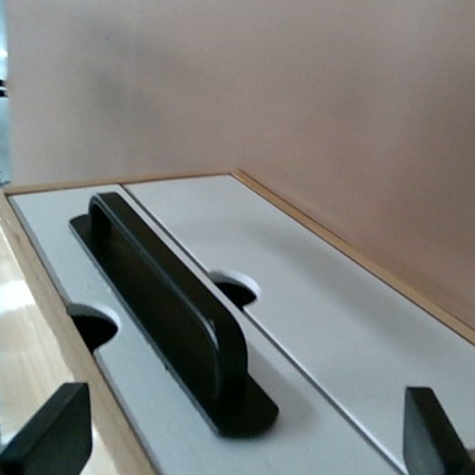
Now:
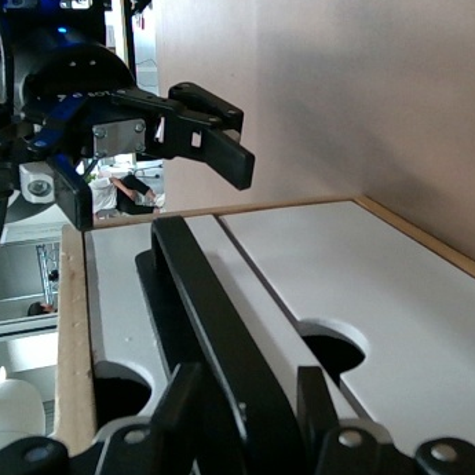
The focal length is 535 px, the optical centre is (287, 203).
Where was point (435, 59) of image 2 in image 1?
[306, 76]
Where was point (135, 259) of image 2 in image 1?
[70, 223]
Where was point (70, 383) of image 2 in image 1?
[56, 320]
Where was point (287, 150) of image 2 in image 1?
[164, 119]
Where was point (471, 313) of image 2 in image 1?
[324, 266]
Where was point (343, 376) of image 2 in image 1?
[246, 309]
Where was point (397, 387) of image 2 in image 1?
[282, 315]
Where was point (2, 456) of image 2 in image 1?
on the gripper
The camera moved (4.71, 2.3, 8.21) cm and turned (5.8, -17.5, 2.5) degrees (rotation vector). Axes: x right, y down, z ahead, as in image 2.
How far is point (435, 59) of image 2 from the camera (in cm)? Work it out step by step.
In image 1: (306, 76)
Lens distortion: small
Corrected for the turn = (306, 76) rotated by (-5.8, 17.5, -2.5) degrees = (470, 122)
Disparity in y = 122 - 59 = 63 px
Pixels from centre = 122 - 203 = -81 px
Depth = (focal length * move down - pixels from centre * move ahead) / disparity = (535 * 2.3 - (-81) * 8.21) / 63 = (1230.5 - (-665.01)) / 63 = 1895.51 / 63 = 30.1 cm
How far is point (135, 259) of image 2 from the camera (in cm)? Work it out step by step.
In image 1: (70, 223)
Lens distortion: small
Corrected for the turn = (70, 223) rotated by (-5.8, 17.5, -2.5) degrees = (245, 280)
Disparity in x = 245 - 135 = 110 px
Pixels from centre = 245 - 287 = -42 px
Depth = (focal length * move right - pixels from centre * move ahead) / disparity = (535 * 4.71 - (-42) * 8.21) / 110 = (2519.85 - (-344.82)) / 110 = 2864.67 / 110 = 26.0 cm
